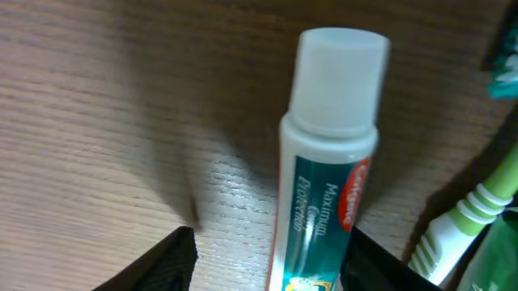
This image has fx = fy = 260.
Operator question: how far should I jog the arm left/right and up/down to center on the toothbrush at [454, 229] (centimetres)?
Right by 5.7 centimetres and up by 1.7 centimetres.
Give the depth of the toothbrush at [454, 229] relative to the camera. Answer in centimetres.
7.6 centimetres.
